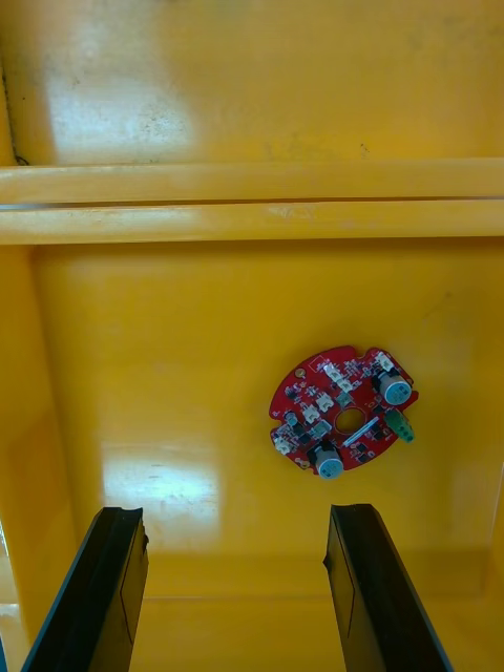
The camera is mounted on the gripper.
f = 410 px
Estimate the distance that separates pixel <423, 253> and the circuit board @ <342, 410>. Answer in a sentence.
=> A string stretched from pixel <423, 253> to the circuit board @ <342, 410> would measure 105 mm.
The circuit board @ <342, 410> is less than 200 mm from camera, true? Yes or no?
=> No
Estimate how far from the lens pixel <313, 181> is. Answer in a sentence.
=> Pixel <313, 181> has a depth from the camera of 170 mm.
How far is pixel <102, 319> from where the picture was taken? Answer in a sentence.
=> The distance from the camera to pixel <102, 319> is 251 mm.
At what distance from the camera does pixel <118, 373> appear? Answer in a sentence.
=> Pixel <118, 373> sits 261 mm from the camera.
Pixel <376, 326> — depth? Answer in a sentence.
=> The estimated depth of pixel <376, 326> from the camera is 251 mm.
